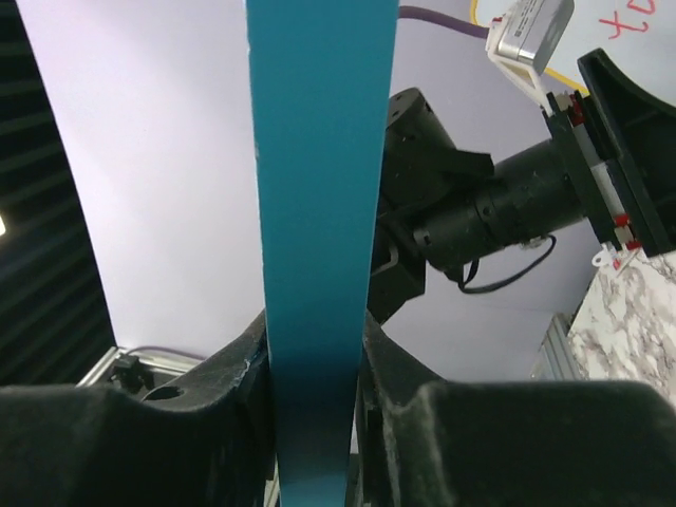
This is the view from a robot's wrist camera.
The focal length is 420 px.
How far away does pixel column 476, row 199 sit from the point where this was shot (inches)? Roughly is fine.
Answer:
10 inches or so.
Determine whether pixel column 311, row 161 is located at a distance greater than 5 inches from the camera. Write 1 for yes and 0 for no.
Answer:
0
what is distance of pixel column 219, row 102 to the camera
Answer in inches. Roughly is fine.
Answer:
About 25 inches.
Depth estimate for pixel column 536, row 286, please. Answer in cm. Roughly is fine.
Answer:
Somewhere near 70 centimeters.
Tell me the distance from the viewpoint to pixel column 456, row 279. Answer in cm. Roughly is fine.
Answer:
It's 32 centimeters away.
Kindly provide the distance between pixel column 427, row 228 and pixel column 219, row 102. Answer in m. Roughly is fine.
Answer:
About 0.48 meters.
